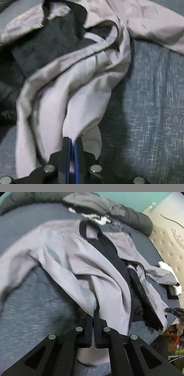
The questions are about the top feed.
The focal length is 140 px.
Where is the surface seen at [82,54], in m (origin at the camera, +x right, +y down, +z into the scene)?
(-0.018, -0.074, 0.268)

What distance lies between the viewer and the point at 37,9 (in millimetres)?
486

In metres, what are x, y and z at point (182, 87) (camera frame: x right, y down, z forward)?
(0.171, -0.012, 0.221)

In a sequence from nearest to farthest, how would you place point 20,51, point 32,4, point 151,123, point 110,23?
point 151,123
point 110,23
point 20,51
point 32,4

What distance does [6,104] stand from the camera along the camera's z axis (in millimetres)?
256

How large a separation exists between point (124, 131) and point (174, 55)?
0.656 feet

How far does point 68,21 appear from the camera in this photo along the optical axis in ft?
1.314

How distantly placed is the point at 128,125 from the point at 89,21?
12.06 inches

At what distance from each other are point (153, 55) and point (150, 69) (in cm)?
3.9

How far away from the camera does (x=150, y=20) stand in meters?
0.265

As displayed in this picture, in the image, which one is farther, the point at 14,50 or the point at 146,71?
the point at 14,50

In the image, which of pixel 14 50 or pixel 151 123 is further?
pixel 14 50

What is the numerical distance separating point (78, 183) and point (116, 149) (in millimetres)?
154

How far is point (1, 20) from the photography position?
0.721 m

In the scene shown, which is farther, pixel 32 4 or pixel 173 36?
pixel 32 4

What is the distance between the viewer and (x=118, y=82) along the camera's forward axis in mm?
273

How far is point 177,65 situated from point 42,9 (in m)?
0.529

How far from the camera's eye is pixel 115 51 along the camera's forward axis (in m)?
0.280

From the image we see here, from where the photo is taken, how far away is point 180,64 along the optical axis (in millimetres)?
246

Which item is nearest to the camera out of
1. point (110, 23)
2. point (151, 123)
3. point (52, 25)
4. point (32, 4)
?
point (151, 123)

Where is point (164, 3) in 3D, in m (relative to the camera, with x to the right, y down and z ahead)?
(0.252, -0.296, 0.348)

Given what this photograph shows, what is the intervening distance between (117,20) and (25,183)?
0.352 meters

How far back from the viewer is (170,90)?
0.746 ft
